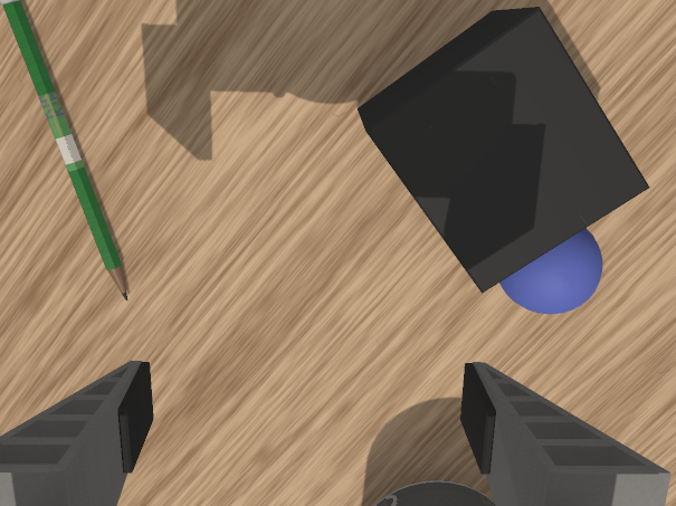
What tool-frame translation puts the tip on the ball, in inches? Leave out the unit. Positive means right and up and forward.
(3.6, 0.3, 2.5)
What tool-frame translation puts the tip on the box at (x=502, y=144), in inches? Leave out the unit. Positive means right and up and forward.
(2.4, 2.3, 1.8)
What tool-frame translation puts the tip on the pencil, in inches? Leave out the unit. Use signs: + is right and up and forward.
(-3.9, 2.3, 3.9)
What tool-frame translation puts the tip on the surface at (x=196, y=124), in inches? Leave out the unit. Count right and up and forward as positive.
(-1.8, 2.2, 4.1)
